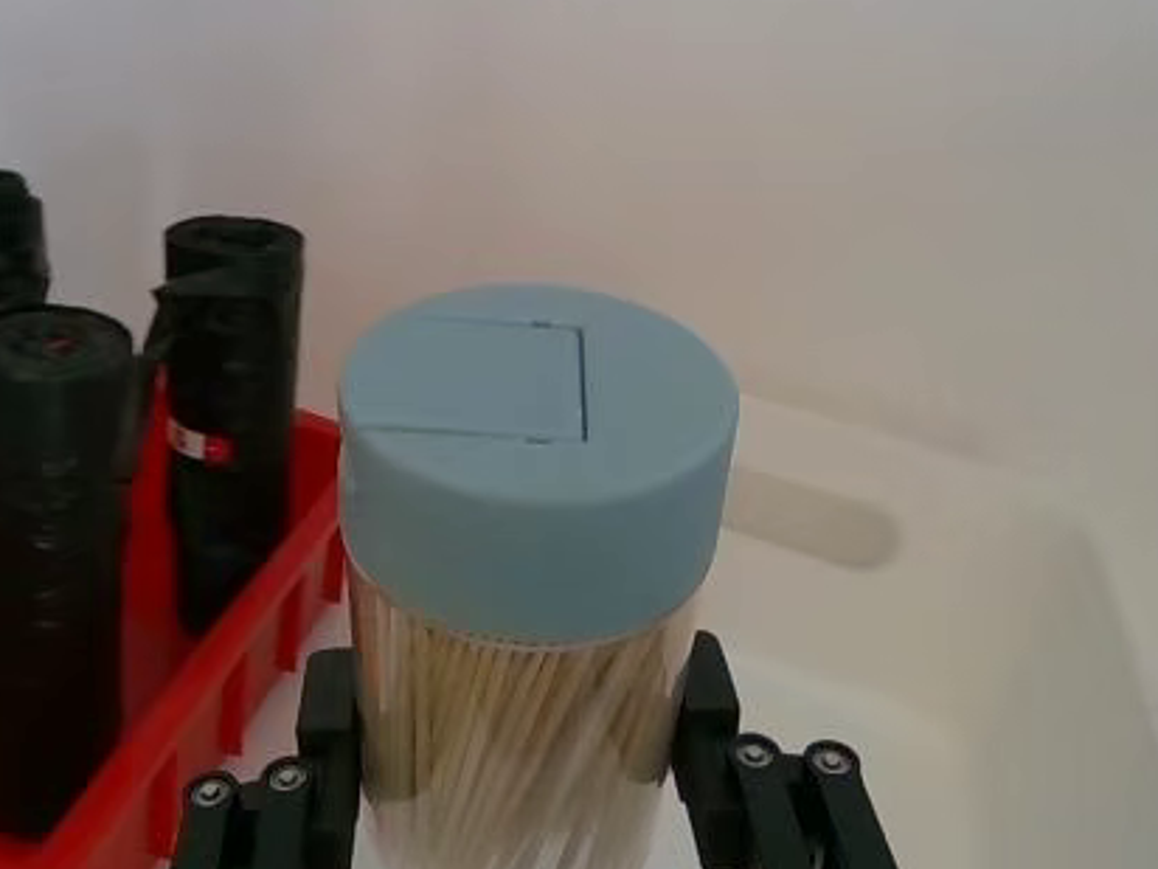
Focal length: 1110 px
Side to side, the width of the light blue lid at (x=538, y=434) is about 4 centimeters.
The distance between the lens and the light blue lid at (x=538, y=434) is 12 centimeters.
